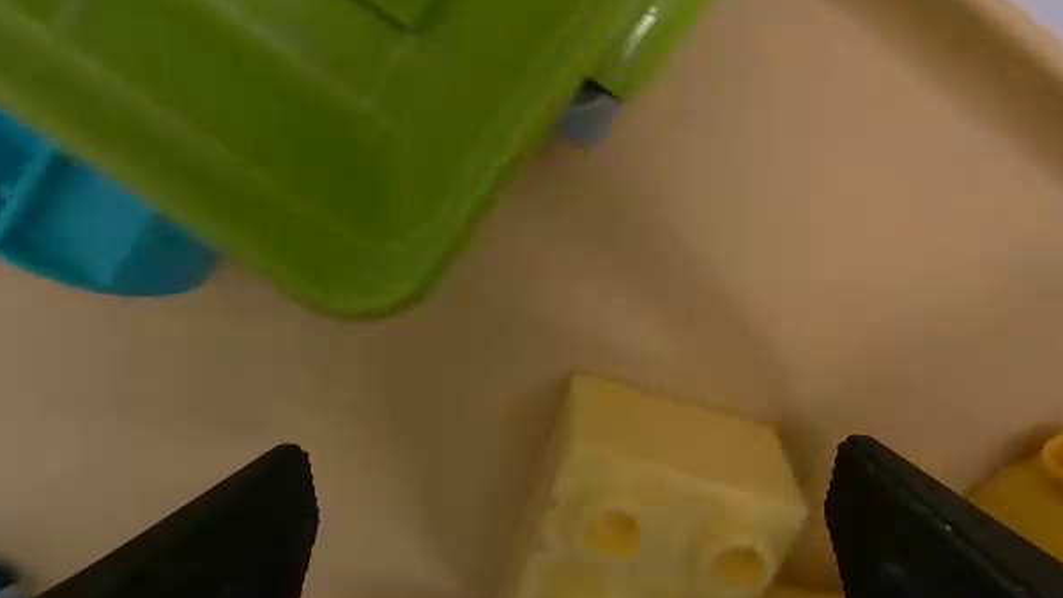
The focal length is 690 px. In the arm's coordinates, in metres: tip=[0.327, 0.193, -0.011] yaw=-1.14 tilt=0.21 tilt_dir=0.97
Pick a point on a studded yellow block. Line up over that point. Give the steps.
Studded yellow block: at (671, 480)
Going straight down, the gripper lands at: (574, 480)
Offset right in the image ≈ 0.013 m
Offset up in the image ≈ 0.004 m
Image right, in the arm's axes = (cos(yaw), sin(yaw)) = (cos(-1.14), sin(-1.14)) = (0.418, -0.909)
Image up, in the arm's axes = (-sin(yaw), cos(yaw)) = (0.909, 0.418)
Move = offset right × image right + offset up × image up = 0.013 × (0.418, -0.909) + 0.004 × (0.909, 0.418) = (0.009, -0.010) m
Target = tip + move = (0.327, 0.193) + (0.009, -0.010) = (0.336, 0.183) m
Distance to move = √(0.009² + (-0.010)²) = 0.013 m
Lined up to begin with (within 0.02 m)? 0.013 < 0.02, so yes
